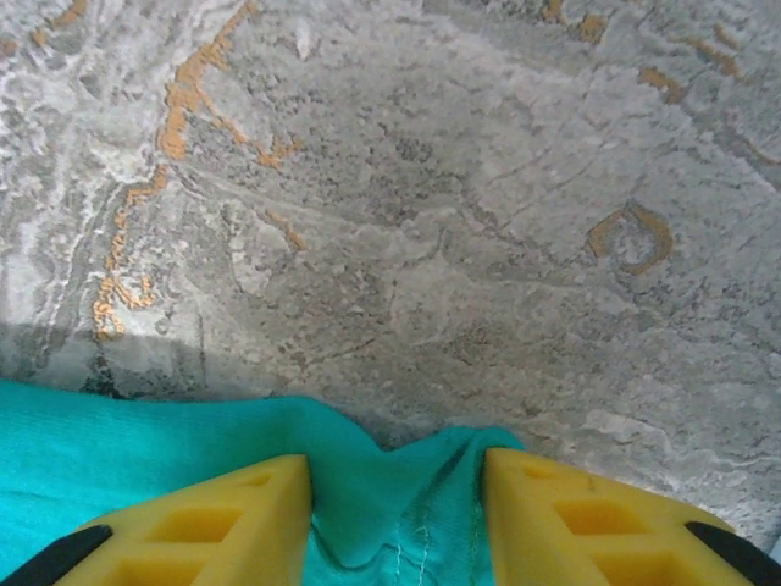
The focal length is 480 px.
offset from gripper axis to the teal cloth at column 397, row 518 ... 0.000m left / 0.004m down.
